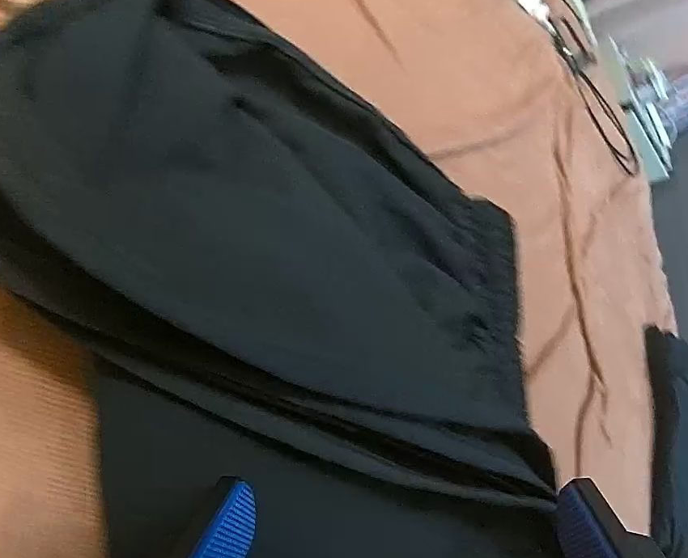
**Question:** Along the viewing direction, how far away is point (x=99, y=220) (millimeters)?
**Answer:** 125 mm.

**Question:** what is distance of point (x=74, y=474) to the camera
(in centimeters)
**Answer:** 11.8 cm.

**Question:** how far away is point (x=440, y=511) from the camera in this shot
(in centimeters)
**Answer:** 16.9 cm.

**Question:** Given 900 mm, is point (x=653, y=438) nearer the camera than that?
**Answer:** Yes.

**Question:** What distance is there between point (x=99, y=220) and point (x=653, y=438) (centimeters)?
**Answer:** 57.9 cm.

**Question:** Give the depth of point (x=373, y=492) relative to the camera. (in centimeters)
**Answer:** 15.7 cm.

